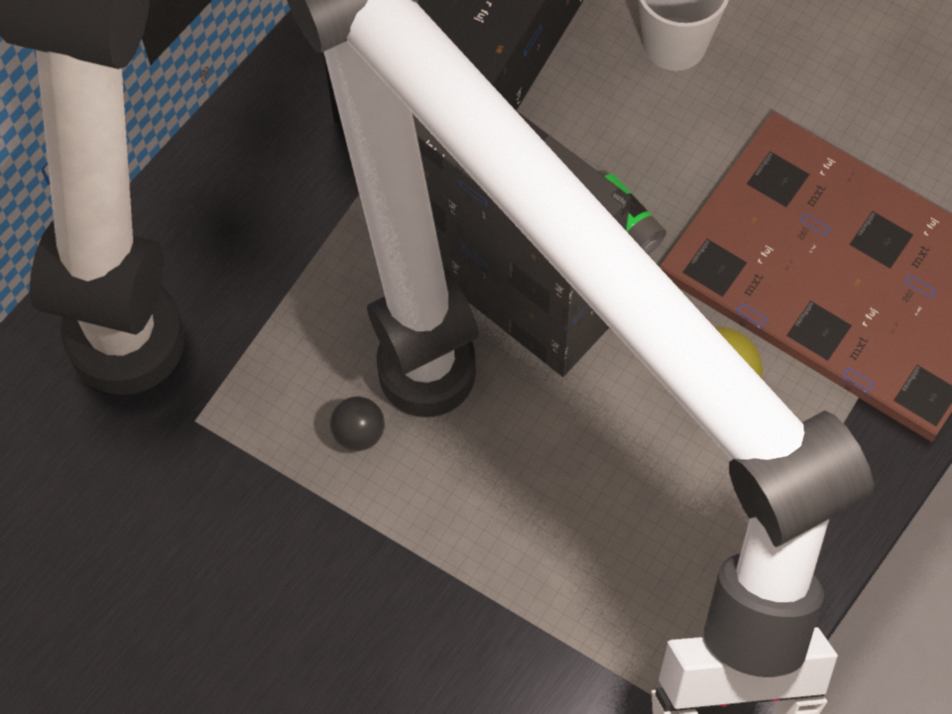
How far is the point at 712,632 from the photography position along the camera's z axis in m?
1.116

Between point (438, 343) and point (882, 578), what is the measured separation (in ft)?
3.038

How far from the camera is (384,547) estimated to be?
4.548 ft

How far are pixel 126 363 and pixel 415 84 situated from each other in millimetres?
447

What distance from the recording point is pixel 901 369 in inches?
55.86

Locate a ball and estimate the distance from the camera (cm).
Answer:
(357,423), 138.2 cm

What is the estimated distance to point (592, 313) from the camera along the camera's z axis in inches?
54.41

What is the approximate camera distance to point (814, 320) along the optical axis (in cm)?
143.5

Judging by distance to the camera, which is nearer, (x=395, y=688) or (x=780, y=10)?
(x=395, y=688)

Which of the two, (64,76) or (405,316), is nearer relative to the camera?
(64,76)

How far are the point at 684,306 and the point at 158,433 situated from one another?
510mm

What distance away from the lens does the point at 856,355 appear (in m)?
1.423

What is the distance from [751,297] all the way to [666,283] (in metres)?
0.396

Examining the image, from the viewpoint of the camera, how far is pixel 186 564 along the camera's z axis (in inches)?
54.45

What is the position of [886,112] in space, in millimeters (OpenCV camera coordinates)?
(323, -192, 1520)

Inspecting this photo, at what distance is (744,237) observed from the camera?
4.797 ft

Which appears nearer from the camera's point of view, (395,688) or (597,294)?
(597,294)

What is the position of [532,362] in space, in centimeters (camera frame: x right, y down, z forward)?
(4.2, 0.4, 144.1)
